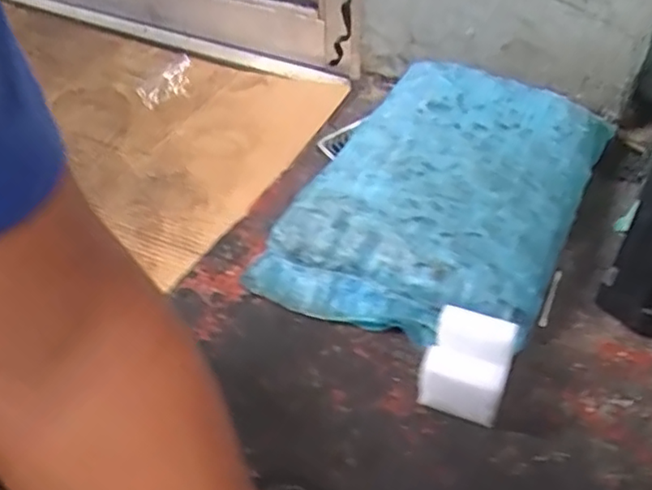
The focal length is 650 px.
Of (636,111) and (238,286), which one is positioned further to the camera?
(636,111)

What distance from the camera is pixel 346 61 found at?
100.4cm

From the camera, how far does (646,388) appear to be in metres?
0.563

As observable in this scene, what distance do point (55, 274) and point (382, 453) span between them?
13.95 inches

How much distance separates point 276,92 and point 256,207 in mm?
344

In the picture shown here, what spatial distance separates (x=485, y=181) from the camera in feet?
2.164

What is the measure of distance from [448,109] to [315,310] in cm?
28.1

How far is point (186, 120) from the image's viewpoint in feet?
3.378

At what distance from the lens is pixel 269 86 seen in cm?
104.4

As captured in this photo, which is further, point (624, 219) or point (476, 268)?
point (624, 219)

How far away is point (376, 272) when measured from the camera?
62.6cm

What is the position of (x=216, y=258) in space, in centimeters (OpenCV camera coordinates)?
(-11.8, 1.4, 69.8)

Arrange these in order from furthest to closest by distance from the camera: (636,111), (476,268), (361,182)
(636,111)
(361,182)
(476,268)

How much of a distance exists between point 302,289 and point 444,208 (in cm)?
16.3

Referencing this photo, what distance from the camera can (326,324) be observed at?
2.061 feet

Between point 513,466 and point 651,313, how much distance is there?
198 mm

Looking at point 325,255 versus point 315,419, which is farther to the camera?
point 325,255

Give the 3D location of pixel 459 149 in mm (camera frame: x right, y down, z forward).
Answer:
(144, -103, 696)

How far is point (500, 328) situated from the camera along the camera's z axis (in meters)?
0.534

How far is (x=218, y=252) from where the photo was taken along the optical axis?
0.707 meters

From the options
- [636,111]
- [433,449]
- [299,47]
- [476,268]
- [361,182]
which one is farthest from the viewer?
[299,47]

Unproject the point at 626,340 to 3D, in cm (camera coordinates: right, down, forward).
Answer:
(28.2, 8.9, 60.6)

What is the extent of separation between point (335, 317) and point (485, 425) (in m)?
0.173
